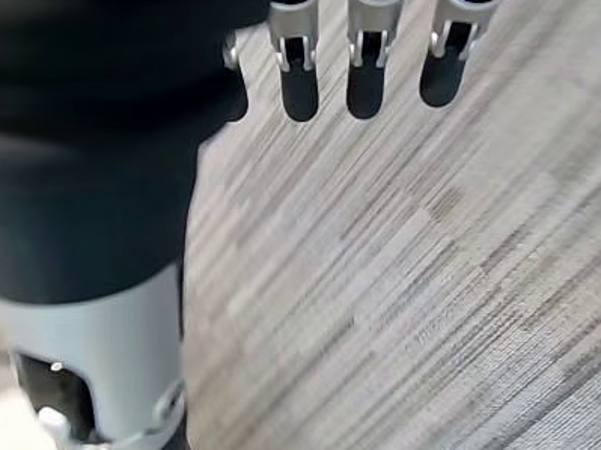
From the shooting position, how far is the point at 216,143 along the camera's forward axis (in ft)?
3.929

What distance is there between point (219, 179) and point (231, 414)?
53.0 cm

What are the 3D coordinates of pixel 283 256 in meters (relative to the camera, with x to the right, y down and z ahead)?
(-0.033, 0.062, 0.943)

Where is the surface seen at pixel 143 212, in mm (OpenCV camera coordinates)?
(-21, -2, 63)

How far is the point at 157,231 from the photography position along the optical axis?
0.067 metres

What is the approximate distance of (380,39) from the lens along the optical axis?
0.143 m

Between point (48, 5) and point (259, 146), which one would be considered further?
point (259, 146)

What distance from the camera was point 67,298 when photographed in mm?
64

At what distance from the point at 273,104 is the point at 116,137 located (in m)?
1.047

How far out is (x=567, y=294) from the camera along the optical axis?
60.5cm

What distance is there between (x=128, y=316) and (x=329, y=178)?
33.20 inches

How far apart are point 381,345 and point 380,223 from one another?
0.644 feet

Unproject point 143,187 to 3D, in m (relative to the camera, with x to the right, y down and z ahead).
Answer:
(-0.021, -0.005, 0.061)

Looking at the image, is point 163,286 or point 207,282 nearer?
point 163,286

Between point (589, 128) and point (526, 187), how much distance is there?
0.101 meters

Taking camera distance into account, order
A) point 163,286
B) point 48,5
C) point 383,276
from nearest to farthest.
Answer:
point 48,5 → point 163,286 → point 383,276

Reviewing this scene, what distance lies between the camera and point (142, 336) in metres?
0.075

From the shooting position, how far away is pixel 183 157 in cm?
6.5

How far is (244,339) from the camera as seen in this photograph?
97.0cm

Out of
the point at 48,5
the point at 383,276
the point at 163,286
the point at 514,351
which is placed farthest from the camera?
the point at 383,276

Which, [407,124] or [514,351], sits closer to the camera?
[514,351]

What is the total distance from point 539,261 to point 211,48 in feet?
2.156

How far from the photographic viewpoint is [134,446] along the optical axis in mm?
88
